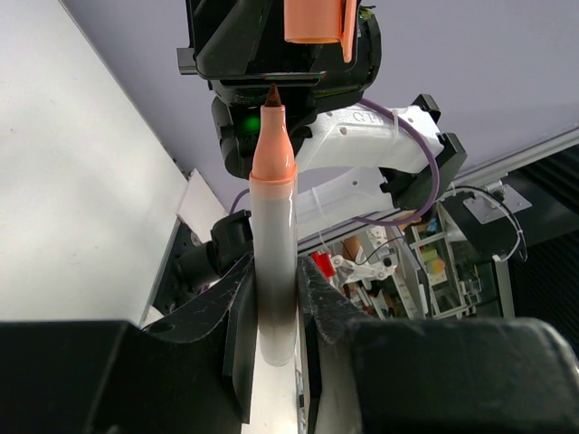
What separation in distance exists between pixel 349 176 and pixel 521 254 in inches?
19.53

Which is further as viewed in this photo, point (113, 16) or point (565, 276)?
point (565, 276)

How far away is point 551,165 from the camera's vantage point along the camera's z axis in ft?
11.046

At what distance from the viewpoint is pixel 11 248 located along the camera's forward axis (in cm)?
30.9

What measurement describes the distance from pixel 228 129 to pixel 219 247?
0.257 metres

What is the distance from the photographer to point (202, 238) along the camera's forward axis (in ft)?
2.200

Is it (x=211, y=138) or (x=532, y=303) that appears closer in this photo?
(x=211, y=138)

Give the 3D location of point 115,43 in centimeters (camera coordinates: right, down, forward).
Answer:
(-31.7, -32.0, 62.8)

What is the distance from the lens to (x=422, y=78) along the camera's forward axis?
2.289 feet

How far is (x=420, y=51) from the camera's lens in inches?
26.37

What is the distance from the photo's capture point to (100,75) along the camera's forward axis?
561 mm

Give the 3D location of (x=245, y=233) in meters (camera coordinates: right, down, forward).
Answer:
(-0.066, 0.016, 0.501)

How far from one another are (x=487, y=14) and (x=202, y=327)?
2.593ft

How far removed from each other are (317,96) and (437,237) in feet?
14.381

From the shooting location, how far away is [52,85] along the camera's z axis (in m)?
0.444

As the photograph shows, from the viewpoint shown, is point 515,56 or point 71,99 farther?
point 515,56

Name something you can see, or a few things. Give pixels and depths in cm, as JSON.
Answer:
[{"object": "slim marker", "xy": [273, 217], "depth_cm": 11.4}]

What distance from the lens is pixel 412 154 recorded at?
383 millimetres
